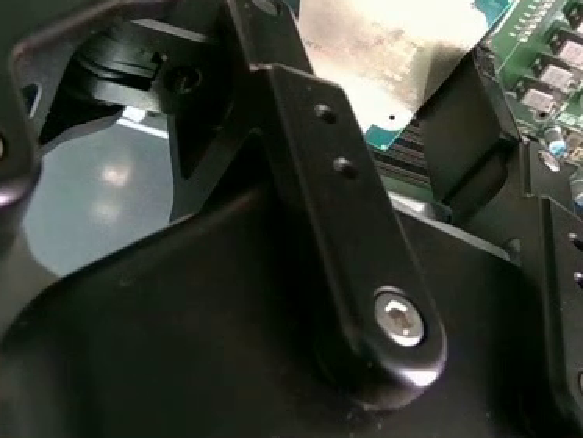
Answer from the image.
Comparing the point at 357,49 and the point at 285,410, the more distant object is the point at 357,49.
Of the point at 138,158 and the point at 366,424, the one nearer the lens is the point at 366,424.
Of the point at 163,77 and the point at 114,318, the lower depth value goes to the point at 114,318.
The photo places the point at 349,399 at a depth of 6.8 cm.
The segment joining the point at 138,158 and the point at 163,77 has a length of 11.0 cm.
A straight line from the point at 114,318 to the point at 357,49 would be 10.4 cm long.
